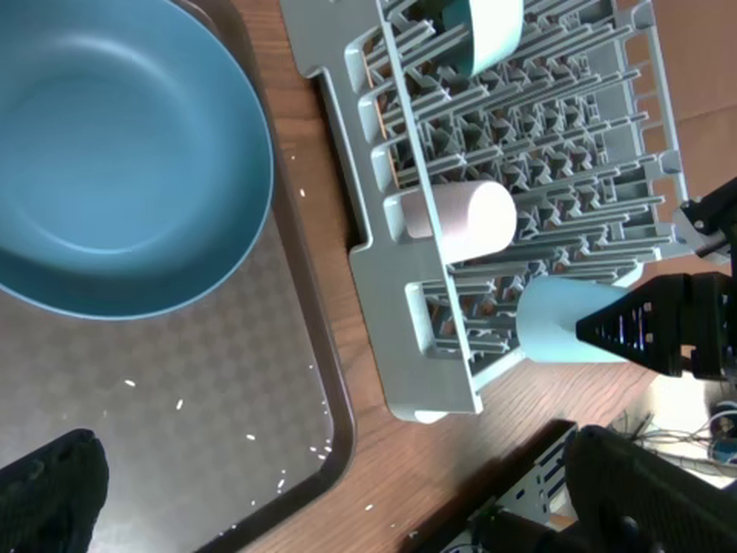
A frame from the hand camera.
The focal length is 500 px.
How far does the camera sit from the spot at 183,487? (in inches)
13.3 inches.
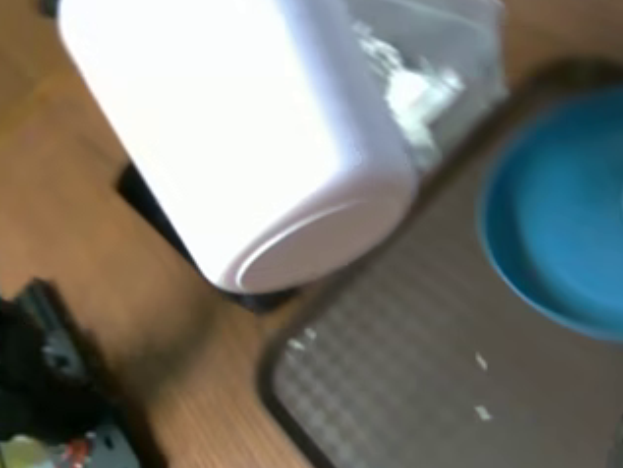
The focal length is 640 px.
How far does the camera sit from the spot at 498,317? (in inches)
18.9 inches.
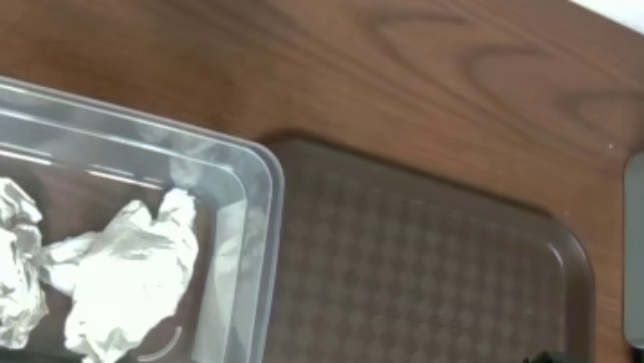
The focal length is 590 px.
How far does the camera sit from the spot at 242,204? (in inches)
12.4 inches.
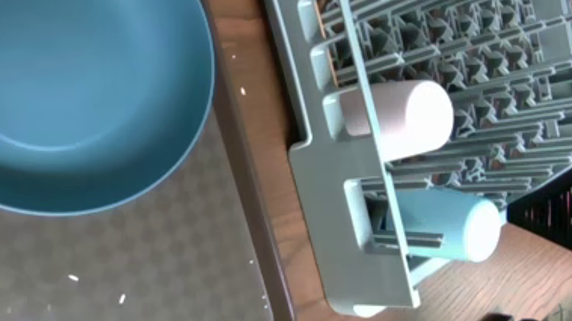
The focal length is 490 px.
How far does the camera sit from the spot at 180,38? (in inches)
13.9 inches.
